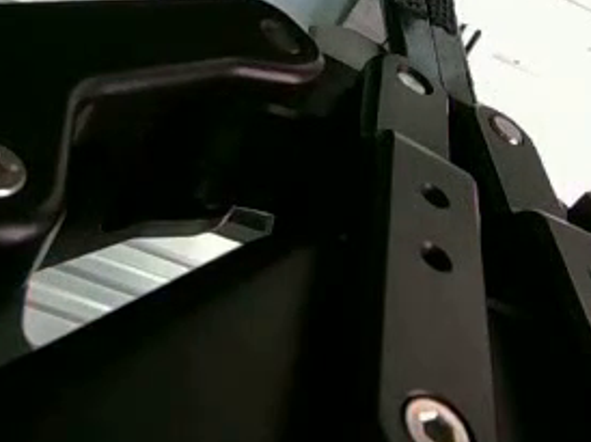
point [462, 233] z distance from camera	0.095 m
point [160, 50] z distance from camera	0.103 m
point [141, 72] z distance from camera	0.098 m
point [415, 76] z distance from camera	0.133 m
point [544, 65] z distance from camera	0.394 m
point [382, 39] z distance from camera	0.148 m
